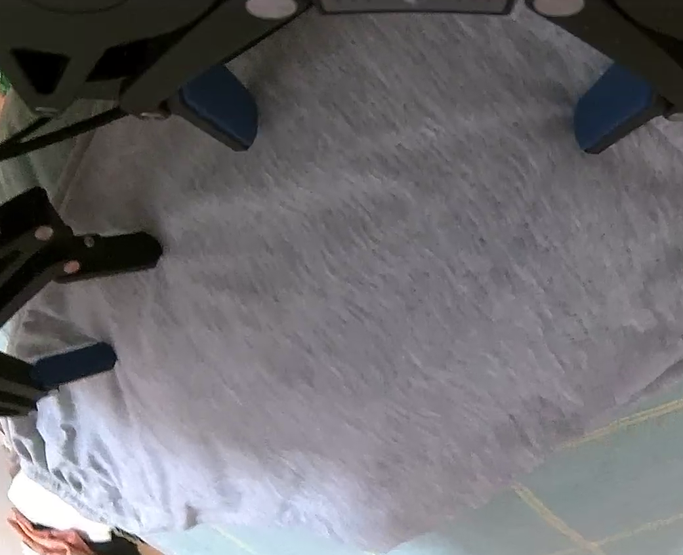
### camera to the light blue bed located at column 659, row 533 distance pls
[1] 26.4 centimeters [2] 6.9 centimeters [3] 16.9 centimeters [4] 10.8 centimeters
1

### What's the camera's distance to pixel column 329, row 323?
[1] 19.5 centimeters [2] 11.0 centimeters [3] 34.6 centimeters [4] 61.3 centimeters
1

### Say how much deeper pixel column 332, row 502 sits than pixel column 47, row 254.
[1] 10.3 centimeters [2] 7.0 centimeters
1

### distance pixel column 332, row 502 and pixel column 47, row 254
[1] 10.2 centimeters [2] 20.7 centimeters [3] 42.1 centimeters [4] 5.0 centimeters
2

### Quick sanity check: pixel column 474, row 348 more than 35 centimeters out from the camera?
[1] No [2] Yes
1

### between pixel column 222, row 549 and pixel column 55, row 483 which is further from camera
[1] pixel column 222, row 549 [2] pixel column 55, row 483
1

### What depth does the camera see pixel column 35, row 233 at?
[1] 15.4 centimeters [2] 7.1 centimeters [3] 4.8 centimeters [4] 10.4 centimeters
1

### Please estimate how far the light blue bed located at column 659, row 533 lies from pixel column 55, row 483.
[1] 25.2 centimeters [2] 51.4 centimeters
2

